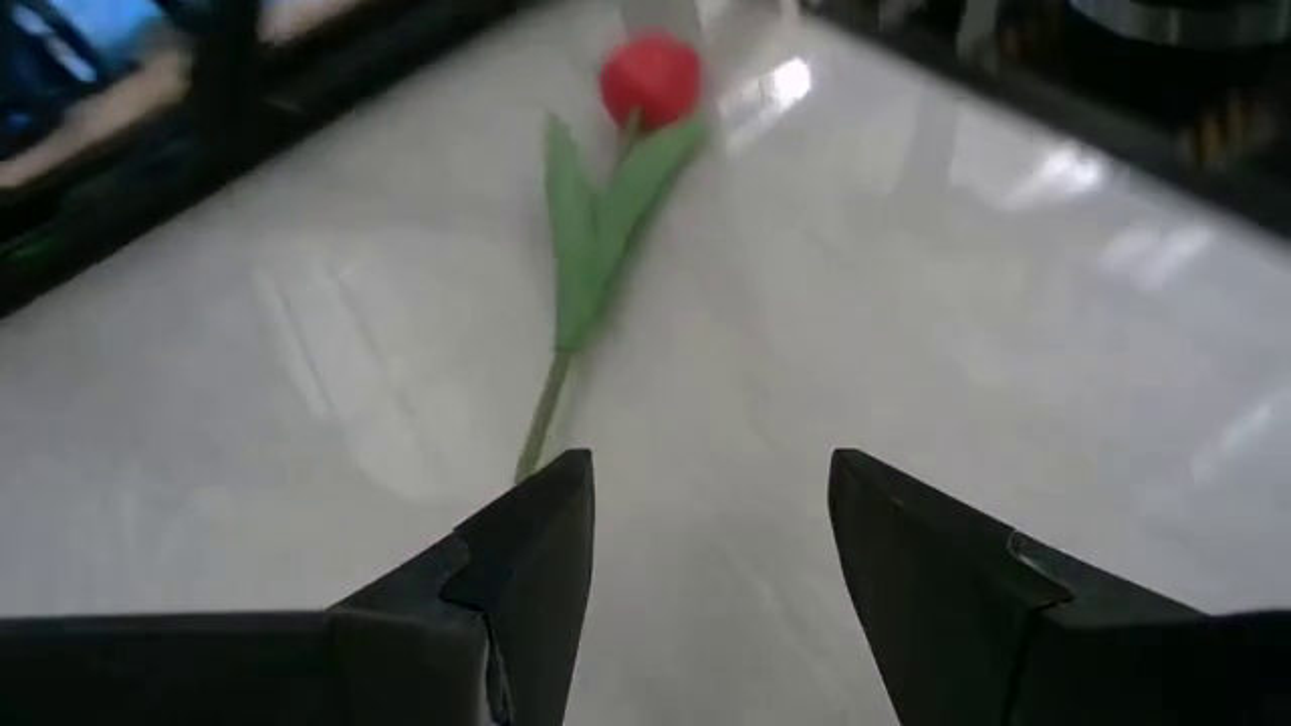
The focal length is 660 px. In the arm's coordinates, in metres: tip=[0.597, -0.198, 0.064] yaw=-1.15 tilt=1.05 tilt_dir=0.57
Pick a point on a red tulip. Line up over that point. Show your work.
Red tulip: at (650, 81)
Going straight down, the gripper lands at: (751, 588)
Offset right in the image ~ -0.016 m
Offset up in the image ~ 0.173 m
Image right, in the arm's axes = (cos(yaw), sin(yaw)) = (cos(-1.15), sin(-1.15)) = (0.408, -0.913)
Image up, in the arm's axes = (-sin(yaw), cos(yaw)) = (0.913, 0.408)
Move = offset right * image right + offset up * image up = -0.016 * (0.408, -0.913) + 0.173 * (0.913, 0.408) = (0.151, 0.085) m
New position = tip + move = (0.597, -0.198) + (0.151, 0.085) = (0.748, -0.113) m
Length of the move = sqrt(0.151**2 + 0.085**2) = 0.173 m
Already lined up (within 0.02 m)? 0.173 >= 0.02, so no
